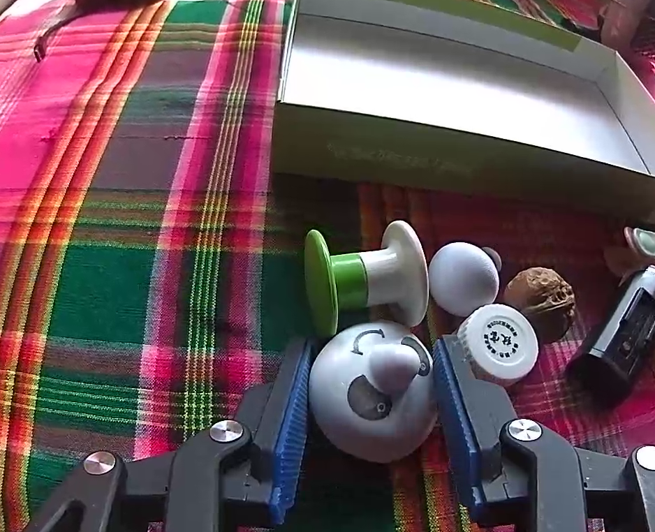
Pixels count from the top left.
Query: Camera distance of the green-and-white spool at x=355, y=275? (Unit: mm) No need to be exact.
Result: 122
Query: Find the depth of the white round face toy at x=373, y=404. (Unit: mm) No need to be exact.
Result: 109
Query: I'd like the distance from the camera to the point at x=563, y=401. (Unit: mm) No need to be exact.
Result: 136
Query: Is the point at x=355, y=458 out past 200 millimeters from the camera? True or false?
Result: False.
Query: If you stretched a string from the white round face toy at x=373, y=404 straight to the green-and-white spool at x=355, y=275, how long would it be? (Unit: mm) No need to be exact.
Result: 36
Query: How far is the point at x=98, y=359 from where the picture was taken? (Unit: mm) No need to be exact.
Result: 123
Query: how far is it the point at x=355, y=458 to the point at x=130, y=25
(Unit: mm) No need to be exact.
Result: 261
